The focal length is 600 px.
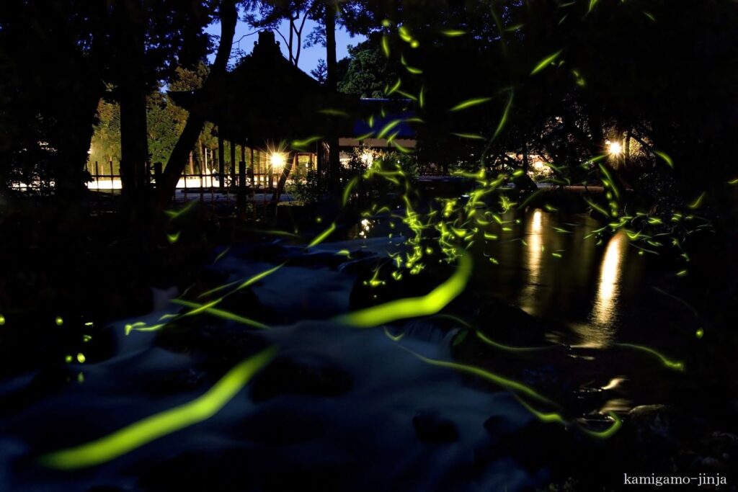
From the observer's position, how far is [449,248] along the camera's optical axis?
40.2 feet

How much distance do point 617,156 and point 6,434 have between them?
7.95 metres

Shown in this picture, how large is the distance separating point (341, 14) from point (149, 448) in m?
19.3

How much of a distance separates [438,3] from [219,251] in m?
6.23

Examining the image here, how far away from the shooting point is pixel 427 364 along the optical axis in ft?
21.8

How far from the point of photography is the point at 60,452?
5.56 metres

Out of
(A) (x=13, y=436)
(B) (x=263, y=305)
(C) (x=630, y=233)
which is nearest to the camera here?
(A) (x=13, y=436)

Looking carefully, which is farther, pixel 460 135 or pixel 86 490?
pixel 460 135

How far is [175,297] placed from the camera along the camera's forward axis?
8.78m

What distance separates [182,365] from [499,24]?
5330 mm

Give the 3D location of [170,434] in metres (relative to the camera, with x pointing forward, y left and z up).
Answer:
(5.75, 1.89, -1.79)

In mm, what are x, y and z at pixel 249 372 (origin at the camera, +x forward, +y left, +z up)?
(6727, 1339, -1408)

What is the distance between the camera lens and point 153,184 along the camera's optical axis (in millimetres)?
11289

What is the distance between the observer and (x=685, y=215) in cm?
736

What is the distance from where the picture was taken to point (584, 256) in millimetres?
11977

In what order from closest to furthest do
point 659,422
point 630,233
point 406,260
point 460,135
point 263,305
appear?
1. point 659,422
2. point 460,135
3. point 263,305
4. point 406,260
5. point 630,233

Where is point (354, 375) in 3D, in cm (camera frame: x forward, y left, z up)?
(682, 17, -147)

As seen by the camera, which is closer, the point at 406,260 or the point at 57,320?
the point at 57,320

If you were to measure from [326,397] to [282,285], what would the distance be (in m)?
4.16

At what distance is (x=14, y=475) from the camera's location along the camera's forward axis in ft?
17.2

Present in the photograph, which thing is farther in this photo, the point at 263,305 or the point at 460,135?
the point at 263,305

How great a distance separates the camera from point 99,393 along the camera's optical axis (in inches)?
260

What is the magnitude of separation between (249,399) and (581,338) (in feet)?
12.1
